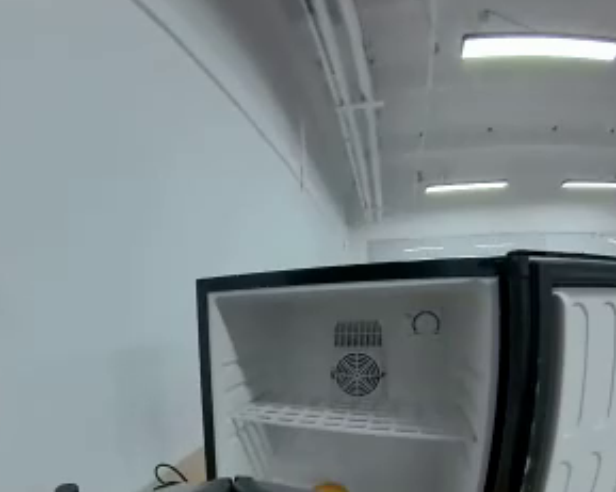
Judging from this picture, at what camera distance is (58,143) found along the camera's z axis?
51.7 centimetres

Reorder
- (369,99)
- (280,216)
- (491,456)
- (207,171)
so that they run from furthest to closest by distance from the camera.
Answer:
(369,99)
(280,216)
(207,171)
(491,456)

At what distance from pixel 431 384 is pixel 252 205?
1125mm

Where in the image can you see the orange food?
(329, 490)

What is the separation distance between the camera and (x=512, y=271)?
308mm

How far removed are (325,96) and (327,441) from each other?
9.698ft

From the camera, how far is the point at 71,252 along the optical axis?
515mm

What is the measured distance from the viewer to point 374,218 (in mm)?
4901

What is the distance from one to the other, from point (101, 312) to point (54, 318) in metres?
0.114

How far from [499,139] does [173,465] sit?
15.762 feet

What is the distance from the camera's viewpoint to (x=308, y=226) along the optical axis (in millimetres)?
2440

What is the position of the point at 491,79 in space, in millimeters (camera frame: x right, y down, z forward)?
(1823, -1667, 3025)

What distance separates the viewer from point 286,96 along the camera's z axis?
2284 mm

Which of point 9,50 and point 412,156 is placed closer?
point 9,50

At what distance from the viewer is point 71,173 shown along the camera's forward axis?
541mm

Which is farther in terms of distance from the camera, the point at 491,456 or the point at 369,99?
the point at 369,99

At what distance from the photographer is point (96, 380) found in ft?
1.677

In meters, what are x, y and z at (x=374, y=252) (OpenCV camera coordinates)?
(0.999, 0.085, 4.970)
